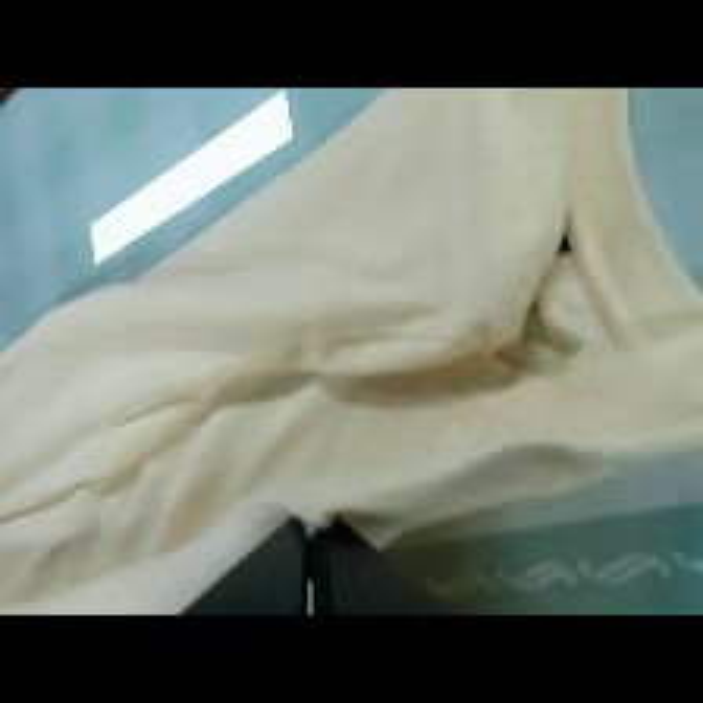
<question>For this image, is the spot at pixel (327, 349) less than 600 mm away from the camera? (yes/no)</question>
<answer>Yes</answer>
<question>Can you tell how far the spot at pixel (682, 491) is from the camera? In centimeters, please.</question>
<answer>25.3 cm</answer>
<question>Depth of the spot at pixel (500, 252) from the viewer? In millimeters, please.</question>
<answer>288 mm</answer>
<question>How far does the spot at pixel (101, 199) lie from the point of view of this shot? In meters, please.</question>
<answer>0.476 m</answer>
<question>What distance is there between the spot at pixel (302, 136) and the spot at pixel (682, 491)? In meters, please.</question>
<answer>0.242 m</answer>
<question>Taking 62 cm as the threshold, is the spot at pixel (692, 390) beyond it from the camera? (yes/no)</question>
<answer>No</answer>
